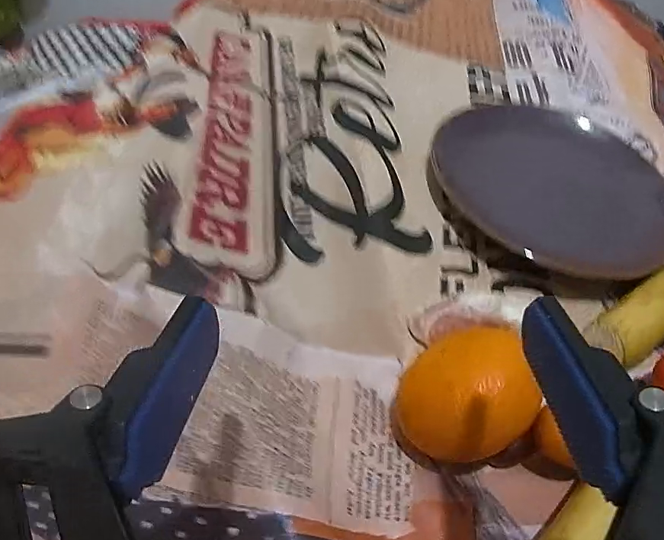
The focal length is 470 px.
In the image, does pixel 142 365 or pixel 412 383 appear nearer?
pixel 142 365

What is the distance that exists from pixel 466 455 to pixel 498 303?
0.275 ft

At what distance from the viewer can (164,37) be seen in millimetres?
345

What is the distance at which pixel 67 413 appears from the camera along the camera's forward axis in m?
0.074

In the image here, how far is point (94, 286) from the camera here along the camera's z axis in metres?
0.241

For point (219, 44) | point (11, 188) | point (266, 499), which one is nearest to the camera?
point (266, 499)

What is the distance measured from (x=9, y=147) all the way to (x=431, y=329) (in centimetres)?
29.3

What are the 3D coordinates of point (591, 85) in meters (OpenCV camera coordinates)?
(0.275, -0.187, 0.414)

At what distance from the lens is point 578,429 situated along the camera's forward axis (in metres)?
0.072

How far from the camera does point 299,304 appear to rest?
0.248 meters

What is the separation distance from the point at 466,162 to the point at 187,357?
263mm

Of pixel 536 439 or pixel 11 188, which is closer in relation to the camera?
pixel 536 439

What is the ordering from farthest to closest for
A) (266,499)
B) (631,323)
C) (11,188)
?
1. (11,188)
2. (631,323)
3. (266,499)

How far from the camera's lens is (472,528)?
0.167 m

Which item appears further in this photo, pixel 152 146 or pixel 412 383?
pixel 152 146

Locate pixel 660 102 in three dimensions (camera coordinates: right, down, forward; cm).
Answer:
(36.5, -17.0, 40.3)

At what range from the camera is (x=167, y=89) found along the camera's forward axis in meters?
0.319

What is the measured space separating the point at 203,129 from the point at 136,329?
0.143m

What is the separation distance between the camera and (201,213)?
0.849 ft

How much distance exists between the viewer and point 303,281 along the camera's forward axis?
25.8 cm

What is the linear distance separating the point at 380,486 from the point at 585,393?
0.437ft

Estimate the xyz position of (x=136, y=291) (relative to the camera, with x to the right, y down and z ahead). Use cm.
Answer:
(-10.7, 1.5, 24.2)

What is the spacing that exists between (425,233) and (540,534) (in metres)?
0.182
